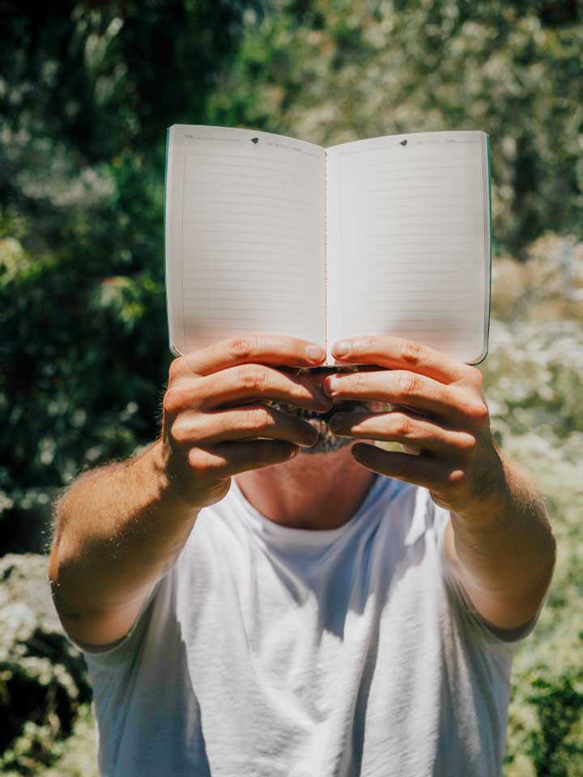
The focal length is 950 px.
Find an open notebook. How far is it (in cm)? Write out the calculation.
Location: (329, 239)
Edge pixels: (166, 229), (489, 246)
Size in the image = sqrt((489 - 166)**2 + (246 - 229)**2) = 323 px
Actual size ~ 19.3 cm
Distance from the camera = focal length * actual size / size in the image = 950 * 19.3 / 323 = 56.8 cm
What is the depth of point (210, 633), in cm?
70.4
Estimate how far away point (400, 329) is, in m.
0.568
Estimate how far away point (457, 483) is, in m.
0.562
